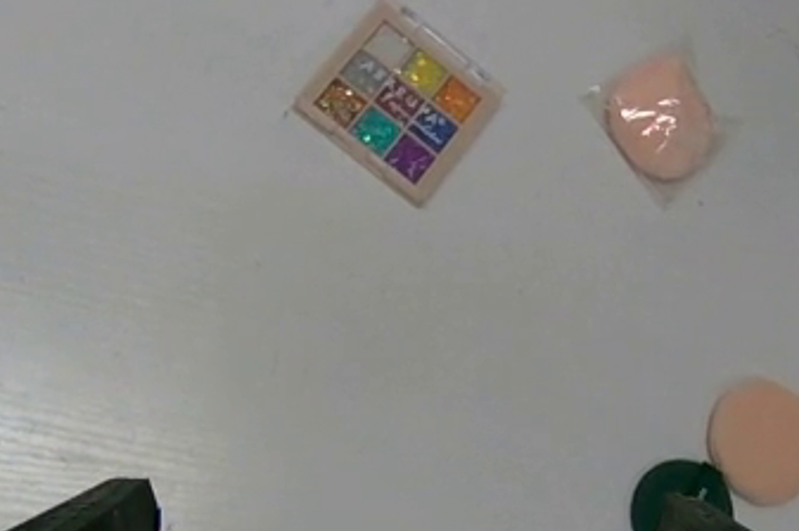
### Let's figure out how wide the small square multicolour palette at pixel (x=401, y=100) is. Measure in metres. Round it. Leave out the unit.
0.07

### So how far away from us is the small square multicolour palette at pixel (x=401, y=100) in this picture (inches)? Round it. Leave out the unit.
16

